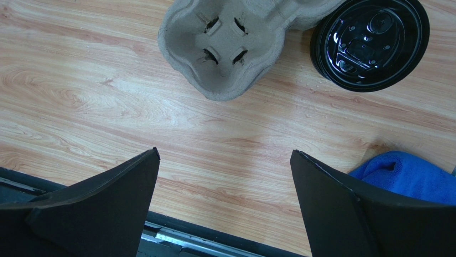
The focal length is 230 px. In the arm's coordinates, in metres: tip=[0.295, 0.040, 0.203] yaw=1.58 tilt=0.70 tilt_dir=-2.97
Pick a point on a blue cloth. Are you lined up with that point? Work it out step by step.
Blue cloth: pixel (396, 170)
Going straight down, the gripper lands at: (243, 114)
Error right in the picture ≈ 0.183 m
Error up in the picture ≈ -0.057 m
Picture right, in the arm's axes = (cos(yaw), sin(yaw)) = (cos(1.58), sin(1.58)) = (-0.009, 1.000)
Picture up, in the arm's axes = (-sin(yaw), cos(yaw)) = (-1.000, -0.009)
Move = error right × picture right + error up × picture up = 0.183 × (-0.009, 1.000) + (-0.057) × (-1.000, -0.009) = (0.055, 0.184) m
Target = tip + move = (0.295, 0.040) + (0.055, 0.184) = (0.350, 0.224) m
Distance to move = √(0.055² + 0.184²) = 0.192 m
Lined up (within 0.02 m)? 0.192 ≥ 0.02, so no
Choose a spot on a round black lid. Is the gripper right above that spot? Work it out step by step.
Round black lid: pixel (371, 38)
Going straight down, the gripper lands at: (243, 114)
Error right in the picture ≈ 0.131 m
Error up in the picture ≈ 0.088 m
Picture right, in the arm's axes = (cos(yaw), sin(yaw)) = (cos(1.58), sin(1.58)) = (-0.009, 1.000)
Picture up, in the arm's axes = (-sin(yaw), cos(yaw)) = (-1.000, -0.009)
Move = error right × picture right + error up × picture up = 0.131 × (-0.009, 1.000) + 0.088 × (-1.000, -0.009) = (-0.089, 0.130) m
Target = tip + move = (0.295, 0.040) + (-0.089, 0.130) = (0.206, 0.170) m
Distance to move = √((-0.089)² + 0.130²) = 0.158 m
Lined up (within 0.02 m)? 0.158 ≥ 0.02, so no
